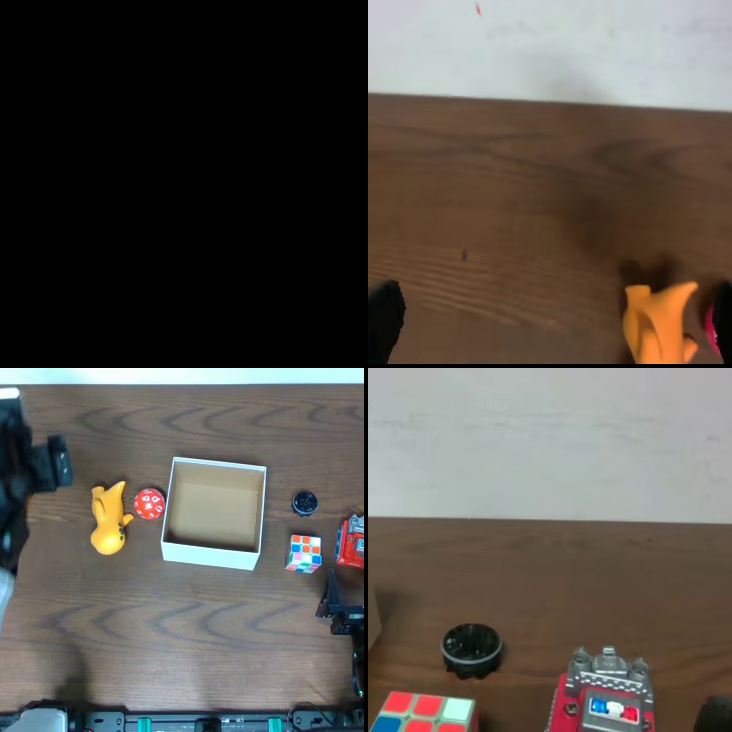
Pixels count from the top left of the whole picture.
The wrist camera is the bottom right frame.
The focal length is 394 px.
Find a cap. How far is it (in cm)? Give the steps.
Pixel: (473, 647)
Edge pixels: (442, 651), (502, 651)
Span in the image = 502 - 442 = 60 px
Real span ≈ 5.1 cm
Distance from the camera = focal length · real span / span in the image = 394 · 5.1 / 60 = 33.5 cm
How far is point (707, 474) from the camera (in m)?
0.586
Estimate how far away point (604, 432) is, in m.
0.554
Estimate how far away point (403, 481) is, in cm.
59.4
